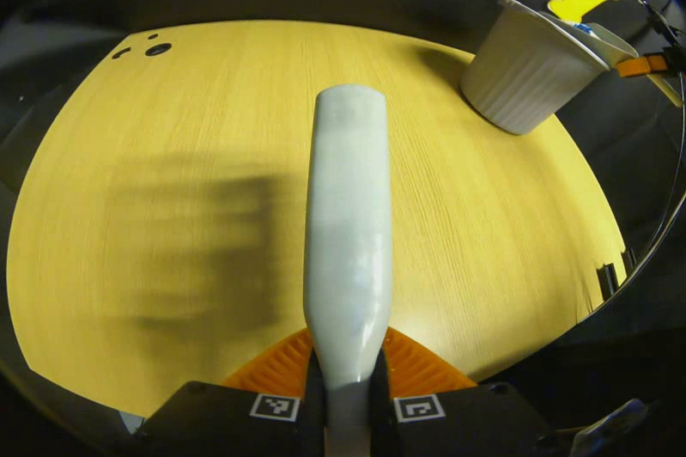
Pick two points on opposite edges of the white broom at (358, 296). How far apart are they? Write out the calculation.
Physical size ≈ 3.5 cm
Edge pixels: (304, 296), (391, 296)
Apparent size = 391 - 304 = 87 px
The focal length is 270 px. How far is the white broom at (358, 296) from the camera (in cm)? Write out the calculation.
Depth = focal length × physical size / apparent size = 270 × 3.5 / 87 = 10.9 cm
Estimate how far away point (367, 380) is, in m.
0.089
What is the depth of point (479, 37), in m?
0.520
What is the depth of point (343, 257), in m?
0.103
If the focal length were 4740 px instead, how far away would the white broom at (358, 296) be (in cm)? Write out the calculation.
Depth = focal length × physical size / apparent size = 4740 × 3.5 / 87 = 190.7 cm
